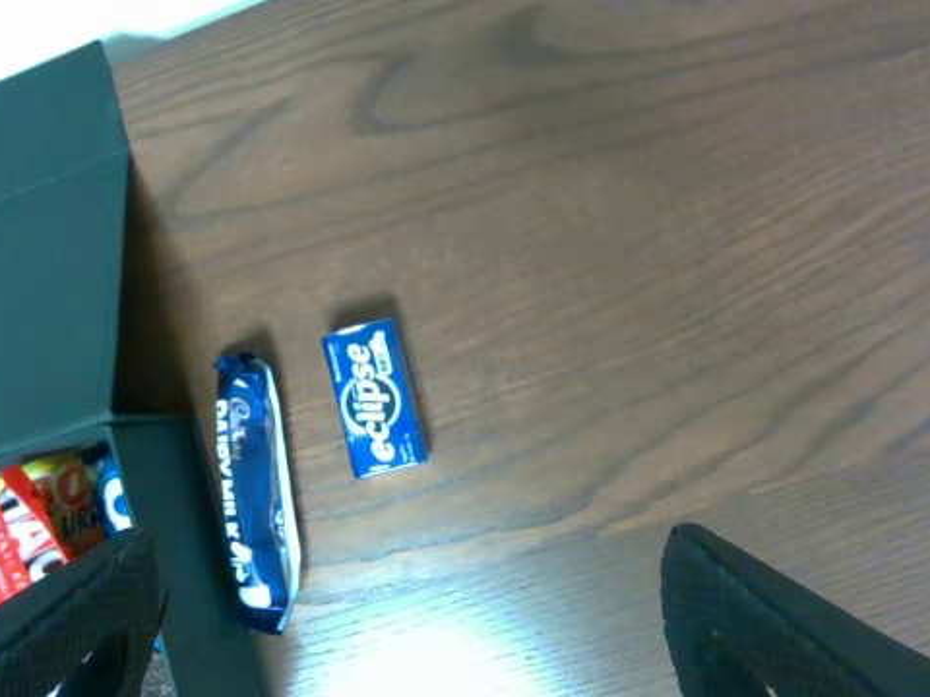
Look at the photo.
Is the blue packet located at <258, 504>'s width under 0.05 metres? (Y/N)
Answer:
Y
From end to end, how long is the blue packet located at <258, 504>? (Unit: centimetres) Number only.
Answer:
14.5
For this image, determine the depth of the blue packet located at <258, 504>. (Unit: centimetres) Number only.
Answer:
33.1
